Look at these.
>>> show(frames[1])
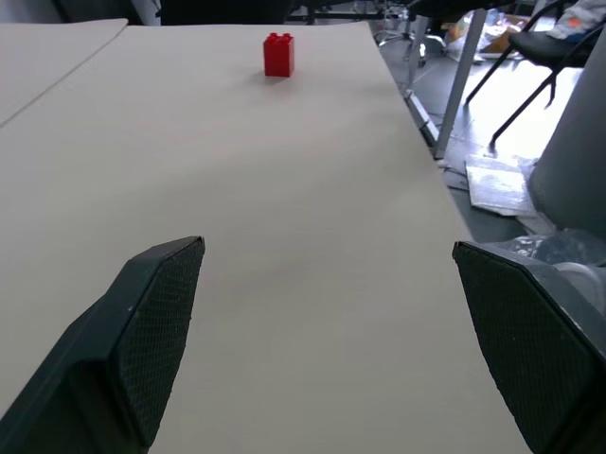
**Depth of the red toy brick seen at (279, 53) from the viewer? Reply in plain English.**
46.2cm, roughly.

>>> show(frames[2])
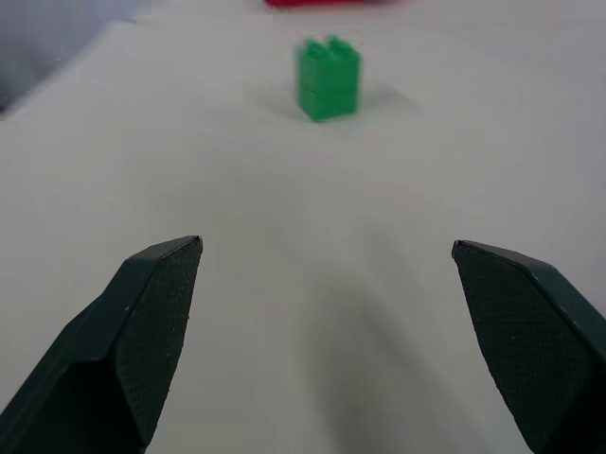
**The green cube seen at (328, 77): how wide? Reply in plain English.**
About 4.6cm, judging by the image.

